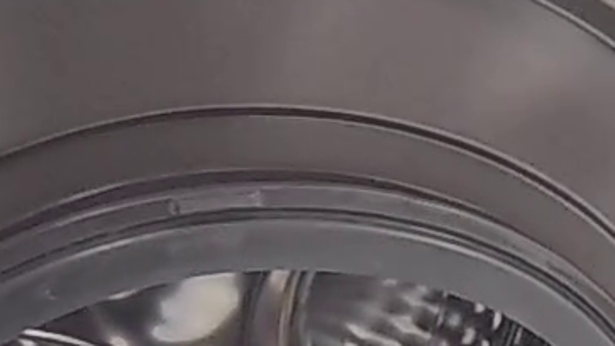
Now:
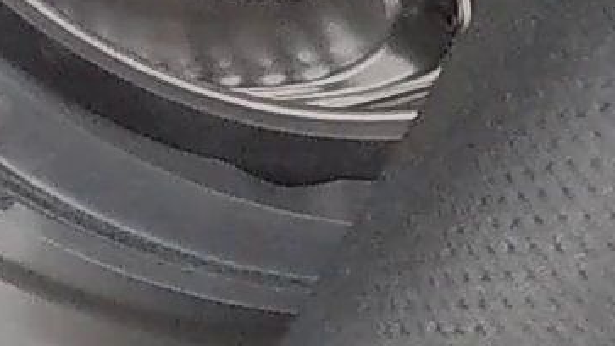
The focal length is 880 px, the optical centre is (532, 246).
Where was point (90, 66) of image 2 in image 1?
out of view
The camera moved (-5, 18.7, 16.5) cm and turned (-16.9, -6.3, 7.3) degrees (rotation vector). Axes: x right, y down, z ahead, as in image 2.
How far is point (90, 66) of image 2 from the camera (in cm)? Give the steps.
Match in image 1: out of view, so can't triangulate
Depth ≈ 20.7 cm
